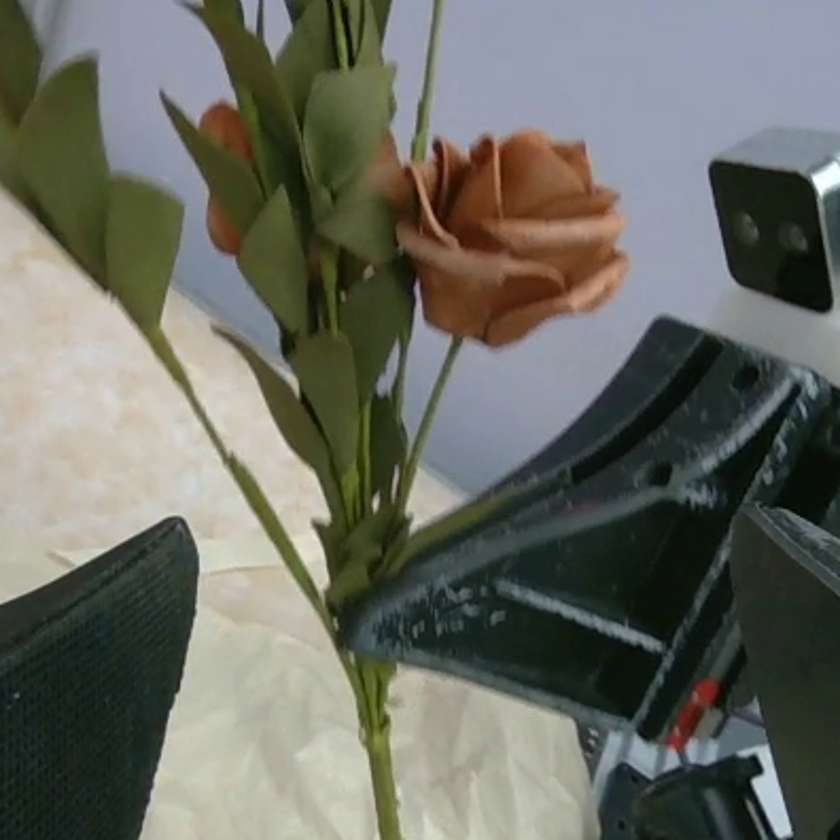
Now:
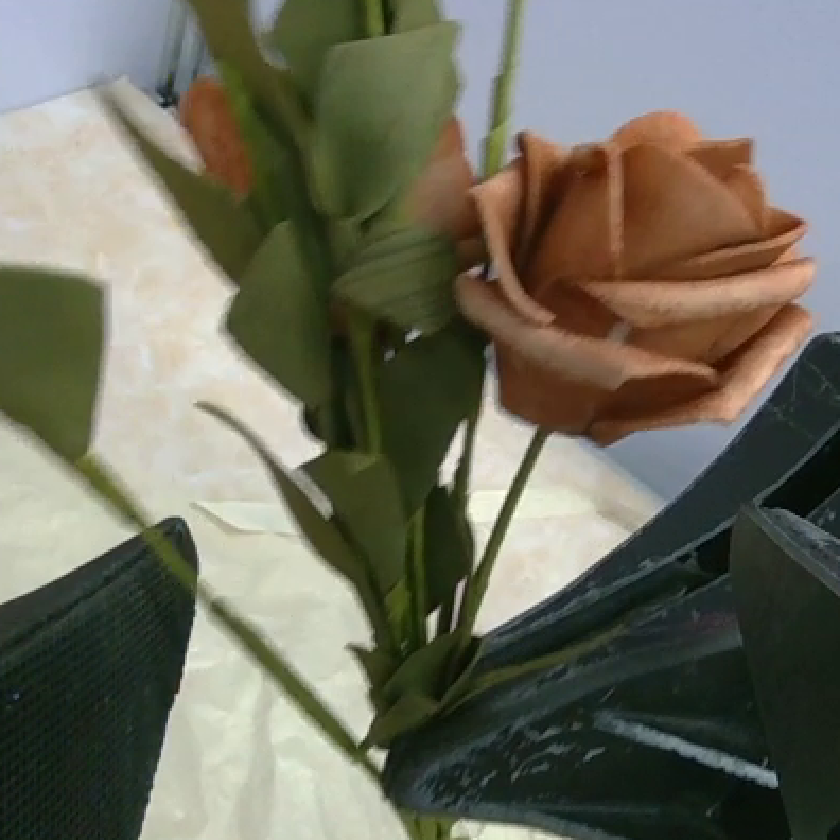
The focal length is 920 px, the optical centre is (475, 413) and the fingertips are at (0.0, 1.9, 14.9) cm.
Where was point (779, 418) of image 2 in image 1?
[632, 376]
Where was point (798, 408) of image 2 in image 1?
[645, 367]
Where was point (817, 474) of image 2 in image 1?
[658, 408]
